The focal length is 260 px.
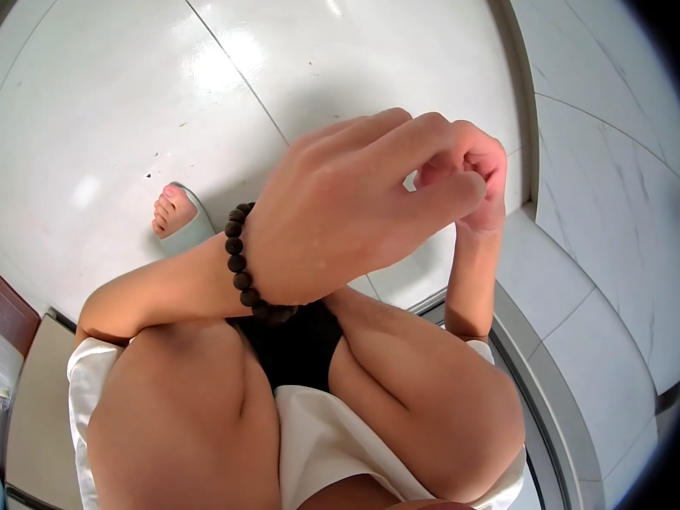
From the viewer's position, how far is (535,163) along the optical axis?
54.7 centimetres

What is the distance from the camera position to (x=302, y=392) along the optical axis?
0.177 meters

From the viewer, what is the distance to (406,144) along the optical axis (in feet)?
0.309

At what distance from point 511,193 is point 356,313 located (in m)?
0.581

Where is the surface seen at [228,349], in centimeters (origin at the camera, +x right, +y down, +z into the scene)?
(-9.4, 8.3, 20.3)

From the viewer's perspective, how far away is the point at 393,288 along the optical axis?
0.815 meters

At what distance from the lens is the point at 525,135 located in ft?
1.603

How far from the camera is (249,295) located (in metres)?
0.130

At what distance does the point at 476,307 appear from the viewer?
33.0 cm

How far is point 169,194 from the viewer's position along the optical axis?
13.65 inches

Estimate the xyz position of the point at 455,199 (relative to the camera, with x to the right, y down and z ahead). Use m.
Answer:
(0.048, -0.022, 0.099)

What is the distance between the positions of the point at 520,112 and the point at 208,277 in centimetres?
70.3

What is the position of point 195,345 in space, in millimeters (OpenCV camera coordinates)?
(-115, 76, 180)

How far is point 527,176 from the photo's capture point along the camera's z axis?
0.571 metres

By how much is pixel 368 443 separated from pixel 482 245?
21.6 cm
